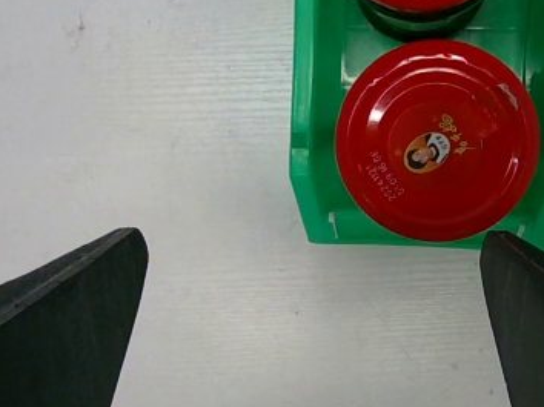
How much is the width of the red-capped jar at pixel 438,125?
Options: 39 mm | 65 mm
65 mm
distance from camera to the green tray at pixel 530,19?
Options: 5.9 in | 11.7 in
11.7 in
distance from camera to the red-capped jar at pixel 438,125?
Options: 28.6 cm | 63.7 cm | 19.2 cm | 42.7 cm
19.2 cm
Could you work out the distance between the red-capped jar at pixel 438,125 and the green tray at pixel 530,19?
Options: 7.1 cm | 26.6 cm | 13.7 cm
13.7 cm
